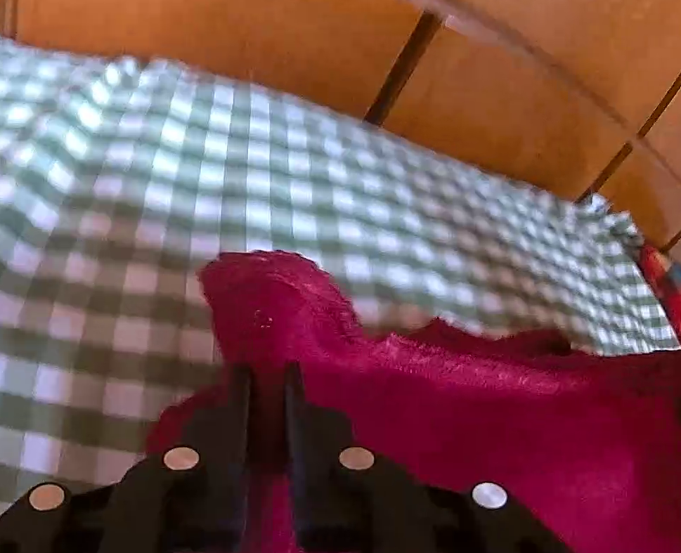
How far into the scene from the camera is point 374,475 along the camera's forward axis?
7.5 cm

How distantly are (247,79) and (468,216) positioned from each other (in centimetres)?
23.8

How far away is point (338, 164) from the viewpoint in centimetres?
30.7

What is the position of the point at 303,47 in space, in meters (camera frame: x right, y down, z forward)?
(-0.027, -0.212, 0.361)

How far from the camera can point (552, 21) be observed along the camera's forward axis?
36.3 centimetres

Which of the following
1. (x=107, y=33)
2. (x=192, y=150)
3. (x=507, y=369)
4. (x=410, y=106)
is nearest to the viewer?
(x=507, y=369)

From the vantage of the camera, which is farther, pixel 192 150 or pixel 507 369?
pixel 192 150

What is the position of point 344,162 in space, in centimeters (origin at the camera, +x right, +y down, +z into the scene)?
(0.5, -8.3, 31.1)

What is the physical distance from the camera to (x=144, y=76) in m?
0.272

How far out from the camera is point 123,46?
1.034 feet

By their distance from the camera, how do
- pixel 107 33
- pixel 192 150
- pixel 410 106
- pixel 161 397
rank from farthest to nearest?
pixel 410 106 > pixel 107 33 > pixel 192 150 > pixel 161 397

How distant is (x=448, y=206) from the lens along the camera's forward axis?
1.143ft

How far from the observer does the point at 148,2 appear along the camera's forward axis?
0.291 meters

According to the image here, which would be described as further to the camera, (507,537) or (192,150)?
(192,150)

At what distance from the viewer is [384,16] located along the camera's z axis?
0.348 metres

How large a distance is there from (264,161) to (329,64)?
171 mm

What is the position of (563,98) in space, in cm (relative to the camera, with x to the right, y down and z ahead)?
(28.1, -20.8, 44.4)

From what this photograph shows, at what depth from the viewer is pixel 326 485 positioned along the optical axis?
75 mm

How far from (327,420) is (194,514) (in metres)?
0.038

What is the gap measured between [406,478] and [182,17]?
383 millimetres

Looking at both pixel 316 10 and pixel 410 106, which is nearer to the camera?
pixel 316 10

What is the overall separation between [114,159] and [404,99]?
30.8cm

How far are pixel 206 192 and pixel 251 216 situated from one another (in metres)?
0.030
